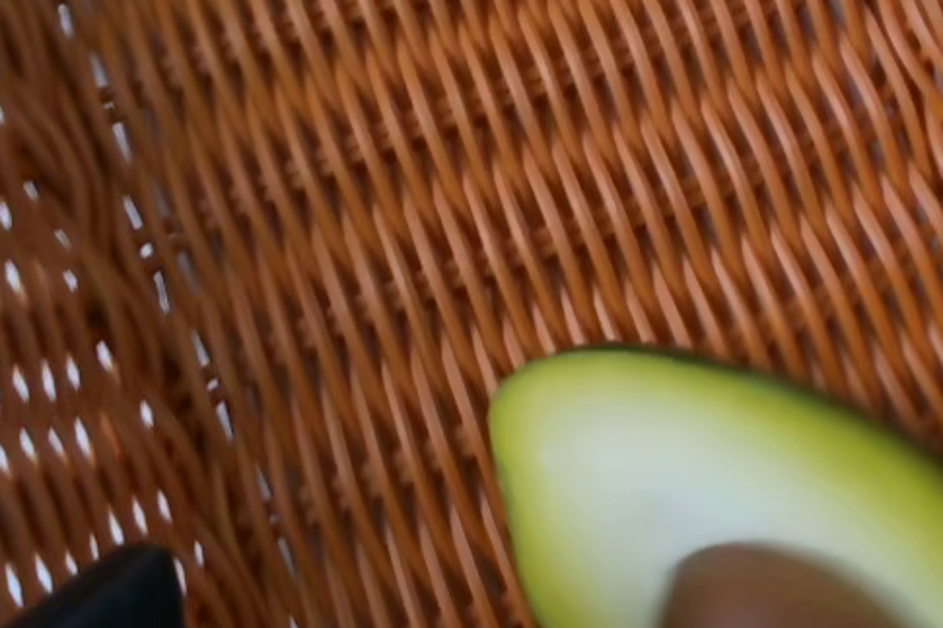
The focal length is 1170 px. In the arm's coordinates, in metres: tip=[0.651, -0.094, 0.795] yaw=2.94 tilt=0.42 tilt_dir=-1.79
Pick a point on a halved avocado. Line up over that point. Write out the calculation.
Halved avocado: at (642, 457)
Spot straight below the gripper: (642, 524)
Gap right in the image ≈ -0.001 m
Gap up in the image ≈ 0.008 m
Image right, in the arm's axes = (cos(yaw), sin(yaw)) = (cos(2.94), sin(2.94)) = (-0.980, 0.200)
Image up, in the arm's axes = (-sin(yaw), cos(yaw)) = (-0.200, -0.980)
Move = gap right · image right + gap up · image up = -0.001 · (-0.980, 0.200) + 0.008 · (-0.200, -0.980) = (-0.001, -0.008) m
Goal = tip + move = (0.651, -0.094) + (-0.001, -0.008) = (0.650, -0.102) m
Distance to move = √((-0.001)² + (-0.008)²) = 0.008 m
Lined up before moving (within 0.02 m)? 0.008 < 0.02, so yes
